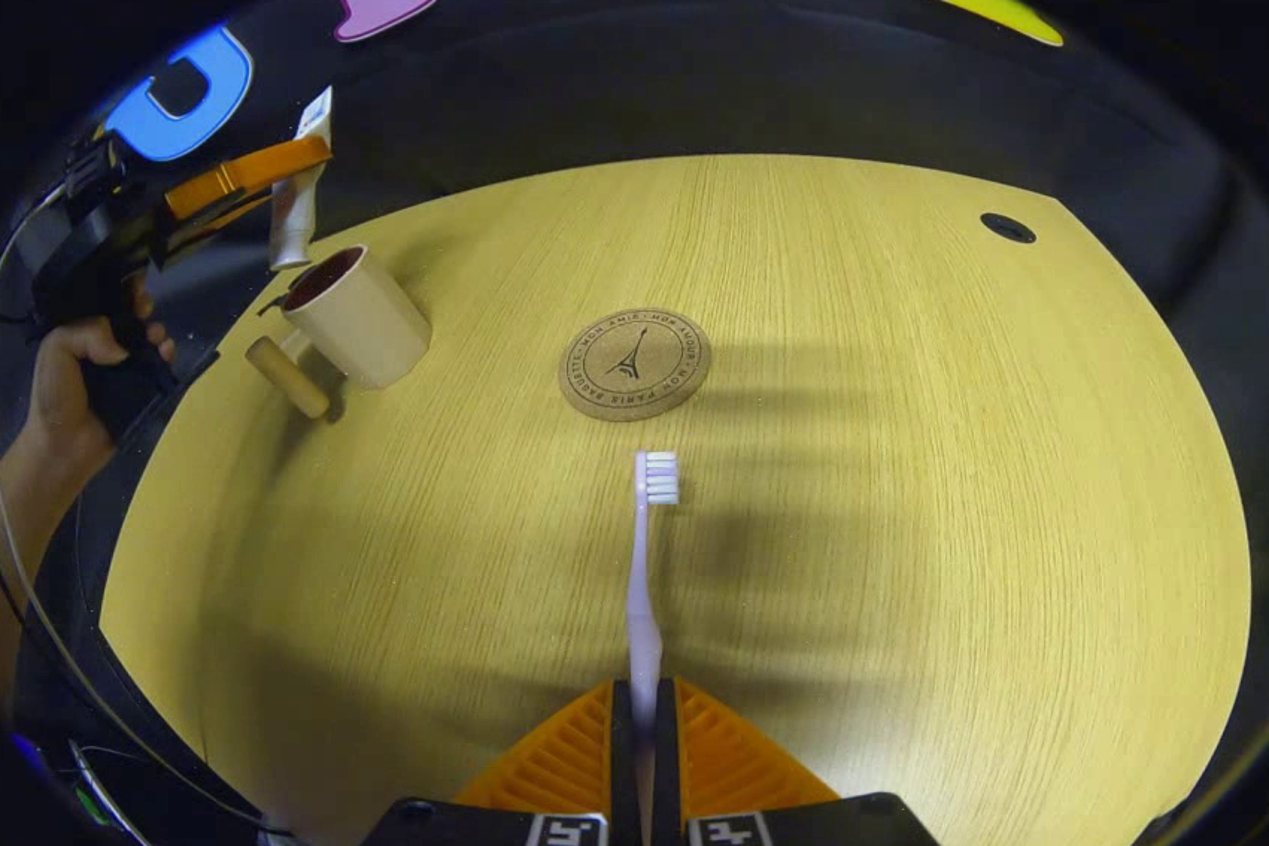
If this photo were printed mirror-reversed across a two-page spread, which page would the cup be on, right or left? Right
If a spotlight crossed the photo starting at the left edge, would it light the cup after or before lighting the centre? Before
